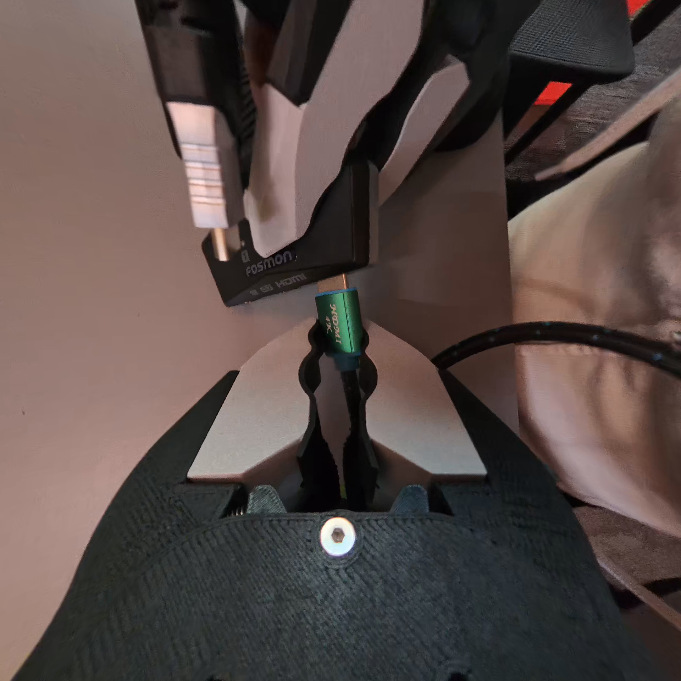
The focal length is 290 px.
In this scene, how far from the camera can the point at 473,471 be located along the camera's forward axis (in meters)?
0.064

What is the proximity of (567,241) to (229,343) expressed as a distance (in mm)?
213

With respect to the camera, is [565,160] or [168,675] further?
[565,160]

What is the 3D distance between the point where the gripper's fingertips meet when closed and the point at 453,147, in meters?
0.141

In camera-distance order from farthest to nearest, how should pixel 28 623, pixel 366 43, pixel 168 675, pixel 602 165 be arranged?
pixel 602 165, pixel 28 623, pixel 366 43, pixel 168 675

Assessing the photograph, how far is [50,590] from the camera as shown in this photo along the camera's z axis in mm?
141

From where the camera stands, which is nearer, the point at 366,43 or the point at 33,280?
the point at 366,43

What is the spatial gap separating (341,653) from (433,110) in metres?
0.146

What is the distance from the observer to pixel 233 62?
69mm

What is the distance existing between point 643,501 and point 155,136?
351 millimetres

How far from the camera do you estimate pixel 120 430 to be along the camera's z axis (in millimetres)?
150

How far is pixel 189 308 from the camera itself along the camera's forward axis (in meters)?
0.159

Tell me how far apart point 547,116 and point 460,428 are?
0.771 meters

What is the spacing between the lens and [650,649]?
208 millimetres

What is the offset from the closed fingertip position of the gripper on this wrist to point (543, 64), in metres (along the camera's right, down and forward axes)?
(0.175, -0.229, 0.103)

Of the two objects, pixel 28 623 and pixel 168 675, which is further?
pixel 28 623

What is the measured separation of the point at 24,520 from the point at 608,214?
0.345 meters

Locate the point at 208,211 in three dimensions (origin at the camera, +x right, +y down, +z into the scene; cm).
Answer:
(-3.7, -3.6, 7.9)

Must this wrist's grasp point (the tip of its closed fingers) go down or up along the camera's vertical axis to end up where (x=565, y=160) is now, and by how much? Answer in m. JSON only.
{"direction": "up", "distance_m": 0.094}

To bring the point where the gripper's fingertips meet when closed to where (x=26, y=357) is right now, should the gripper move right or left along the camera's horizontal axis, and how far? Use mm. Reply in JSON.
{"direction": "left", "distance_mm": 161}

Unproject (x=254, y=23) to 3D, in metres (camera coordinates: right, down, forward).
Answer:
(-0.025, -0.091, 0.082)

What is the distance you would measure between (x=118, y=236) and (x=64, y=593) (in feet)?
0.604

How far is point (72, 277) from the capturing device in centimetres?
15.3

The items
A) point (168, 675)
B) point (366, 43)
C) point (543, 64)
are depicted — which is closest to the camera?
point (168, 675)

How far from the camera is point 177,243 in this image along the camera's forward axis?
16.1 centimetres

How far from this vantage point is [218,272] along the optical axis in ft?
0.482

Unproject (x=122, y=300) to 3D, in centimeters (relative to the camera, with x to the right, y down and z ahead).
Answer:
(-11.9, -2.1, 15.5)
